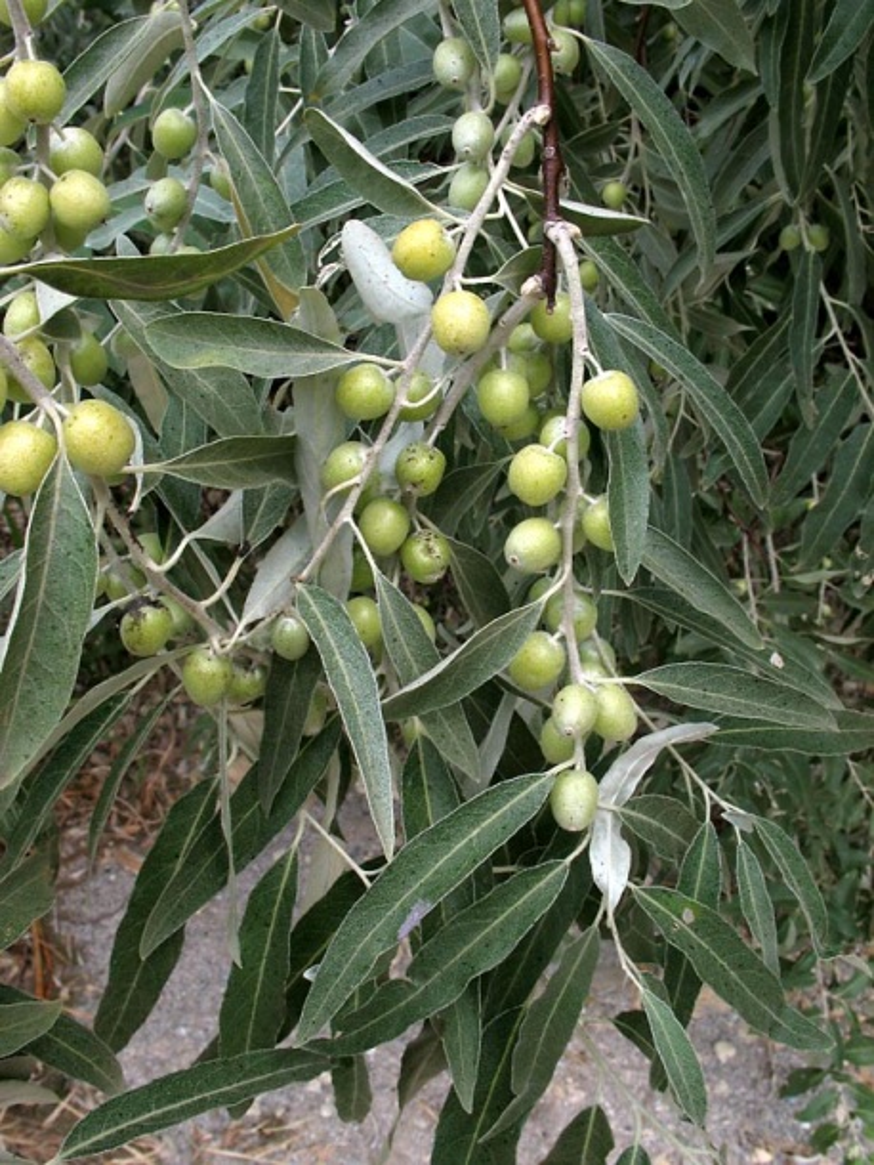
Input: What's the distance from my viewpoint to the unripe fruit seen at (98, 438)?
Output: 28.5 centimeters, roughly.
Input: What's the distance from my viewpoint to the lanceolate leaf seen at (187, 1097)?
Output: 35.0 centimeters, roughly.
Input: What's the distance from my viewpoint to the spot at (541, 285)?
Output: 31.6 centimeters, roughly.
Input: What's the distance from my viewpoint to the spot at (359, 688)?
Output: 31.1 centimeters, roughly.
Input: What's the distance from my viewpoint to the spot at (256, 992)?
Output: 37.0 centimeters, roughly.
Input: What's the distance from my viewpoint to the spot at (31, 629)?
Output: 28.7 centimeters, roughly.
